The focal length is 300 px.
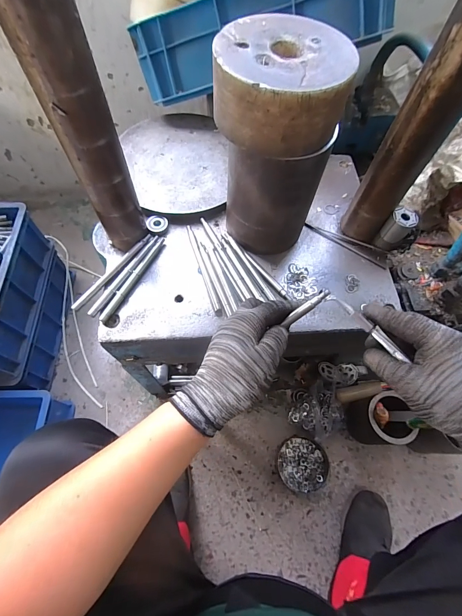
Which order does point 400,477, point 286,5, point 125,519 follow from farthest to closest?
point 400,477, point 286,5, point 125,519

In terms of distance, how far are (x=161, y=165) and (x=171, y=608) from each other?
0.644m

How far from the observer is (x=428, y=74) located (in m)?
0.312

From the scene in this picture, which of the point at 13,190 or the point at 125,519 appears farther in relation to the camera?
the point at 13,190

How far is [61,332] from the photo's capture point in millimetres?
881

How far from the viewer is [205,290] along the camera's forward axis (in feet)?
1.544

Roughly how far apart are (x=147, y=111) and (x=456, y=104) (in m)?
0.810

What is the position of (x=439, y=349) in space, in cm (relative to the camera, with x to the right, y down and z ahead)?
(19.3, 3.8, 28.2)

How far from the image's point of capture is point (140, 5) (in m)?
0.593

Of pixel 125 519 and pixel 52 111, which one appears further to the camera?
pixel 52 111

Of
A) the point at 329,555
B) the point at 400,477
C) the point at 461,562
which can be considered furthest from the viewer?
the point at 400,477

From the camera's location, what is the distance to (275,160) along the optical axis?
34.4 centimetres

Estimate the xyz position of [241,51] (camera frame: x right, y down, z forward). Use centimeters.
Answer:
(1.0, -25.6, 30.3)

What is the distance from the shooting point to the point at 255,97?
28.8 centimetres

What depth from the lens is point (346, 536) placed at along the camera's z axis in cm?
67.3

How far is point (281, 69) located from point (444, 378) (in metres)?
0.326

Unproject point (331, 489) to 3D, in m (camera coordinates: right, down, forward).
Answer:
(0.247, 0.447, 0.748)

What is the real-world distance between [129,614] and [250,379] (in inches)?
11.92

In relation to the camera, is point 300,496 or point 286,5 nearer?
point 286,5

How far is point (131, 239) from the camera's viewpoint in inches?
18.92

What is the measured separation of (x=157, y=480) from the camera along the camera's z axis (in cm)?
28.3

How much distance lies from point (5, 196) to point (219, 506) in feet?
4.093

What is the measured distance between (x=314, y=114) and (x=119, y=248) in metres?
0.343
